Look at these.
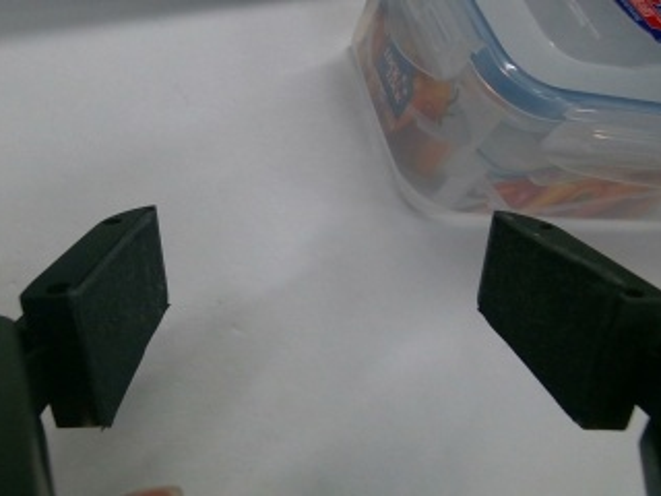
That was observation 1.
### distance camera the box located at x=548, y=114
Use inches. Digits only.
5.6

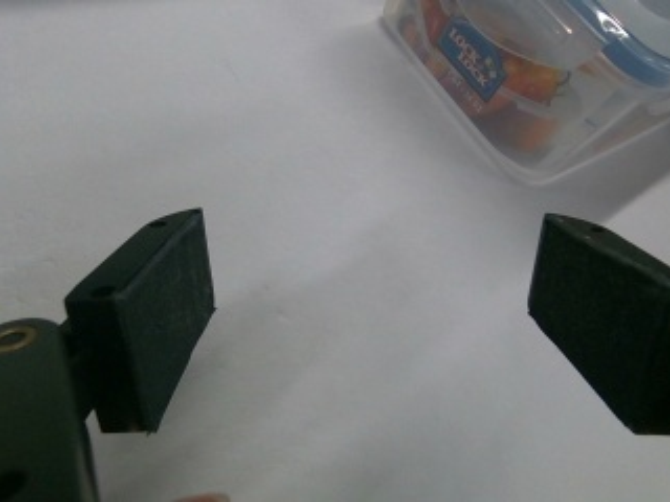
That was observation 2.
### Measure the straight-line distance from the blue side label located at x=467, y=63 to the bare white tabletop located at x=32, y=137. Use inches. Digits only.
6.2

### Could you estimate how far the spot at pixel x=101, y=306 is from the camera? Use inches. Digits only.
2.7

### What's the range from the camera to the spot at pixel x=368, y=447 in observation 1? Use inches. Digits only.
4.9

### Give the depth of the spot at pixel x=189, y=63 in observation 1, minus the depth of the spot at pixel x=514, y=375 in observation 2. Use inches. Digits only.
1.5

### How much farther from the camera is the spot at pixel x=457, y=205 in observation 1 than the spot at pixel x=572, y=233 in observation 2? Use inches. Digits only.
3.8

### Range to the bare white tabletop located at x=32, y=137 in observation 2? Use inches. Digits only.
5.2

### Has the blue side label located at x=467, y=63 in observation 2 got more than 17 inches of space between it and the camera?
no

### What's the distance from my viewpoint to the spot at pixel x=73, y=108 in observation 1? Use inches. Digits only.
5.9

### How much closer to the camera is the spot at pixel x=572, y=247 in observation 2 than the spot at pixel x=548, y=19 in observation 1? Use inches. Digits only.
2.4

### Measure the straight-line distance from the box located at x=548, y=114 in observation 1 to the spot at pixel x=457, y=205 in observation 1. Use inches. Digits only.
2.2

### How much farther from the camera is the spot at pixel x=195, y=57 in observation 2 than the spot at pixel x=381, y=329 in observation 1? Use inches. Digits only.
0.9

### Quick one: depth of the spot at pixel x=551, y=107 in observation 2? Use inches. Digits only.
6.4

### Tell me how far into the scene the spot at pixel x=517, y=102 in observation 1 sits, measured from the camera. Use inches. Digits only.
5.6

